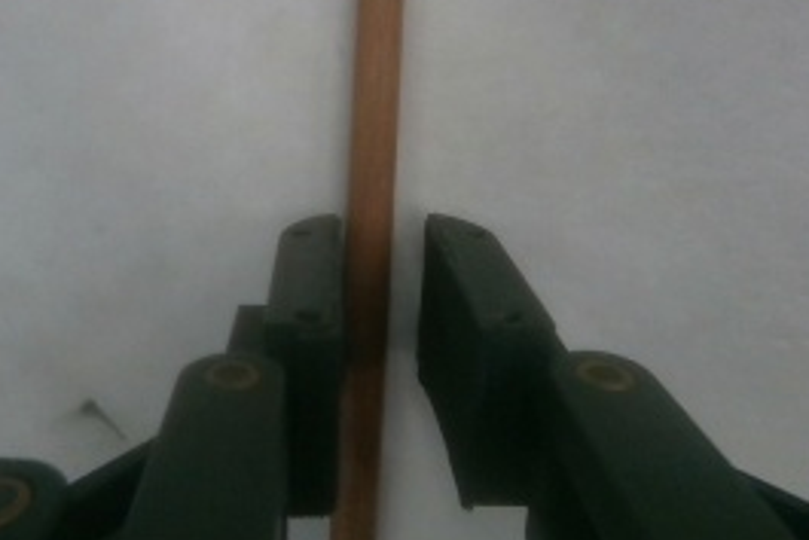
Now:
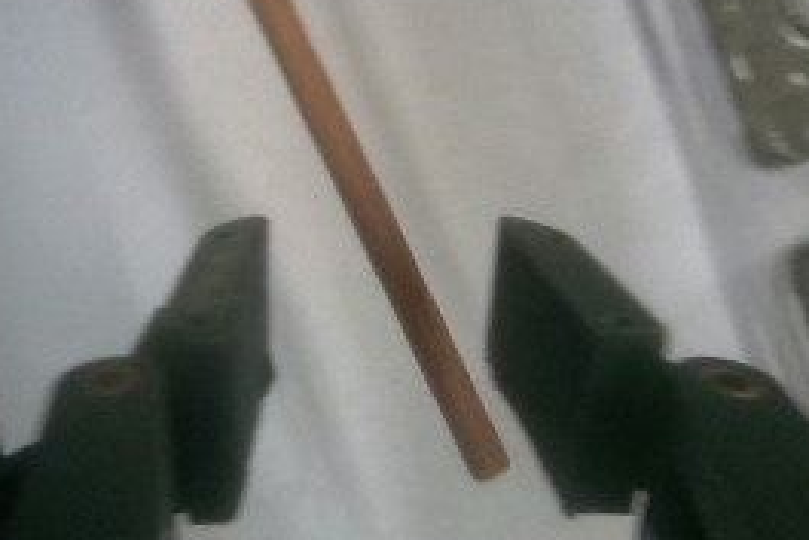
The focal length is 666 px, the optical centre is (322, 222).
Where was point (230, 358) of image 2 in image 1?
on the gripper
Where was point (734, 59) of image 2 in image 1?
out of view
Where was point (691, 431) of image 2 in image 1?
on the gripper
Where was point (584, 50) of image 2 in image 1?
out of view
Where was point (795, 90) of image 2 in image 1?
out of view
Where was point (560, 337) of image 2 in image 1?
on the gripper
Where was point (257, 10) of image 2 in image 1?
out of view
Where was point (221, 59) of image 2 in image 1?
out of view
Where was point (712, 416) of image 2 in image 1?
on the gripper
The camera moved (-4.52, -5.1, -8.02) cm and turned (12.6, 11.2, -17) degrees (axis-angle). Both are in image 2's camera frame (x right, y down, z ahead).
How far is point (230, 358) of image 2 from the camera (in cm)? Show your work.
In image 1: it moves with the camera, so can't triangulate
Depth by eye: about 7.2 cm
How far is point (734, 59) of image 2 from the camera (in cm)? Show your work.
In image 1: out of view, so can't triangulate
Depth by eye: about 21.0 cm
